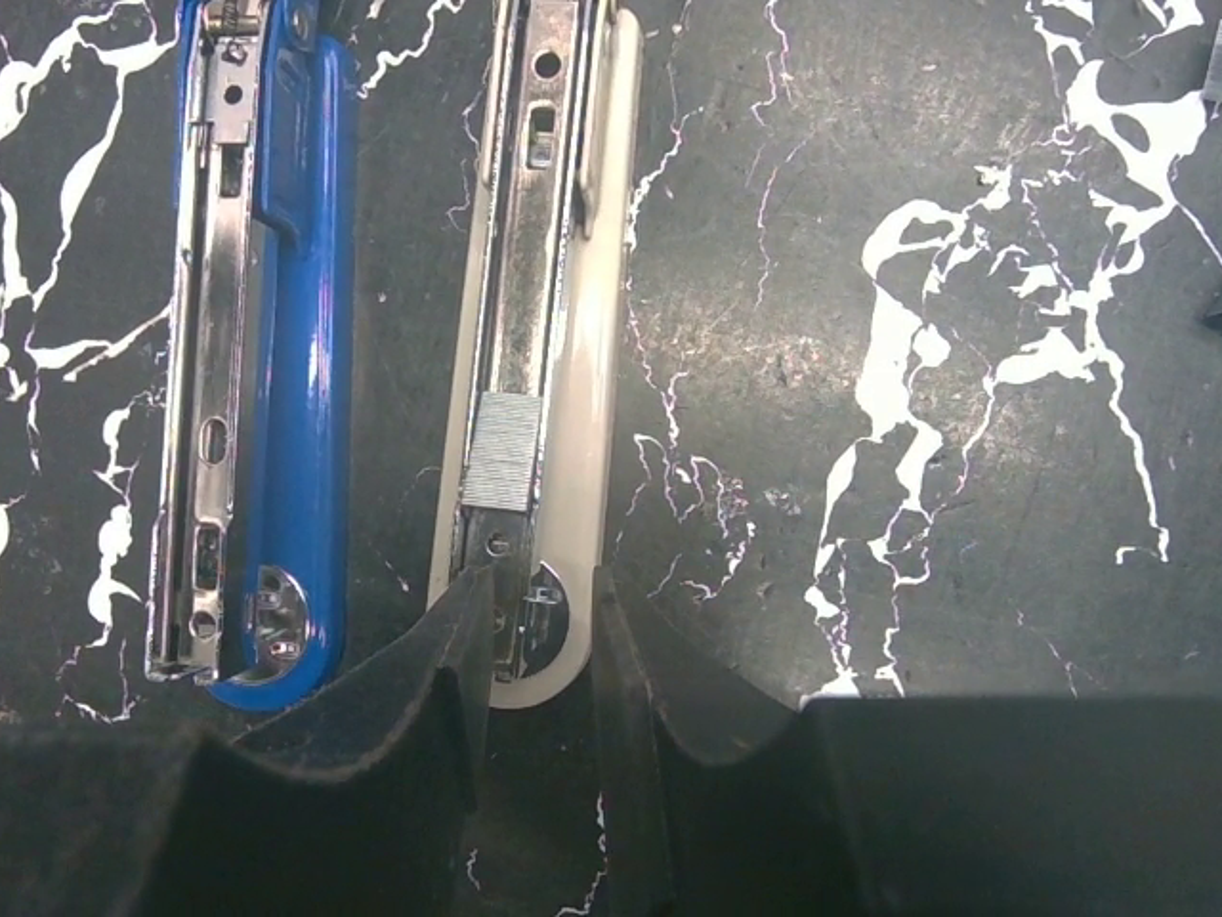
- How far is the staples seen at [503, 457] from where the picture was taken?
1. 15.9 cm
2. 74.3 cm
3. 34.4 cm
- 1. 15.9 cm
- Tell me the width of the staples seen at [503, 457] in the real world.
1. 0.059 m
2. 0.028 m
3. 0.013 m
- 3. 0.013 m
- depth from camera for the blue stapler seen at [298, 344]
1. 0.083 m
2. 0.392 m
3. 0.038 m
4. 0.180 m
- 4. 0.180 m
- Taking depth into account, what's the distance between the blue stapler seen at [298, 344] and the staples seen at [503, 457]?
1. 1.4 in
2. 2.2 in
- 2. 2.2 in
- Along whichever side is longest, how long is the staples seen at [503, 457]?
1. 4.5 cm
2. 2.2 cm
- 2. 2.2 cm
